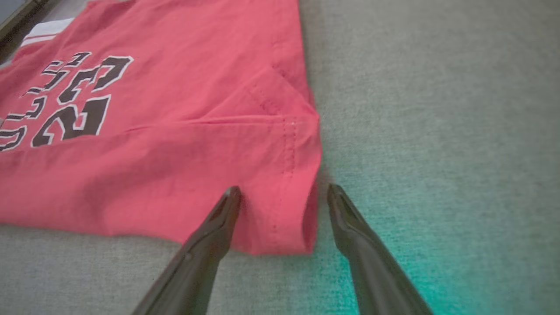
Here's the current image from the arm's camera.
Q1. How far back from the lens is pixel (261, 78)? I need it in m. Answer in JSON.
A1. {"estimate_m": 0.116}

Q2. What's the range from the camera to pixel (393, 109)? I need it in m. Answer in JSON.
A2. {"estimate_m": 0.111}

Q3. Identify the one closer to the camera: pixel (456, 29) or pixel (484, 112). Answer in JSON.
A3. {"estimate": "pixel (484, 112)"}

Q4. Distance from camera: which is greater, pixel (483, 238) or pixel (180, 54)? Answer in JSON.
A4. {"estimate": "pixel (180, 54)"}

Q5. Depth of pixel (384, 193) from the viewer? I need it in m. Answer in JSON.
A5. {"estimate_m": 0.098}

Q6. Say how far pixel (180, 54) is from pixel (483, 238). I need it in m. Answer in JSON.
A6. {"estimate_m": 0.209}

